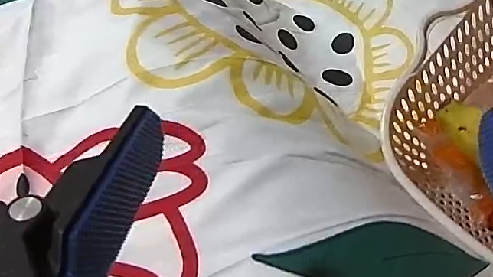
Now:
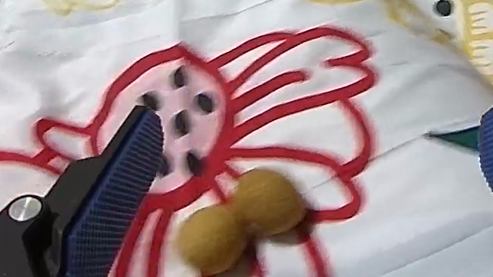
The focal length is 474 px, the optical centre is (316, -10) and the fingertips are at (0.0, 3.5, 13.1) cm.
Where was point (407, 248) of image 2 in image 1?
out of view
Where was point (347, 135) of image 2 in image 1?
[175, 253]
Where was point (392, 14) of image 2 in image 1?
[237, 94]
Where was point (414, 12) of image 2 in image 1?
[277, 78]
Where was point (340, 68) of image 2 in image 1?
[169, 171]
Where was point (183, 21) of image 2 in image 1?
[25, 119]
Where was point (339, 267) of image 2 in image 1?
out of view
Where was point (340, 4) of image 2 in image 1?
[179, 87]
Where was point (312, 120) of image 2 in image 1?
[141, 234]
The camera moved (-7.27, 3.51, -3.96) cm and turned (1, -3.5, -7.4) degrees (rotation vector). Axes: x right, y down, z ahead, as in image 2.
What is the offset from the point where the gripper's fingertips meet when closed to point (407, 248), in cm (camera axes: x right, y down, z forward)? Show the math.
Same point in image 1: out of view, so can't triangulate
Depth by eye: about 15.4 cm
Right of the camera: about 3.4 cm
Down from the camera: about 9.5 cm
Offset = (right, down, depth) - fingertips = (3.4, 9.5, 15.4) - (0.0, 3.5, 13.1) = (3.4, 6.0, 2.3) cm
Would closing now pinch that exact spot? no
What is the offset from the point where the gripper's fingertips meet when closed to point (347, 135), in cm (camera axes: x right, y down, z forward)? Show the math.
Same point in image 1: (175, 253)
Lens distortion: too large to triangulate
Depth by eye: about 19.9 cm
Right of the camera: about 1.4 cm
Down from the camera: about 6.3 cm
Offset = (right, down, depth) - fingertips = (1.4, 6.3, 19.9) - (0.0, 3.5, 13.1) = (1.4, 2.8, 6.8) cm
Would closing now pinch that exact spot? no
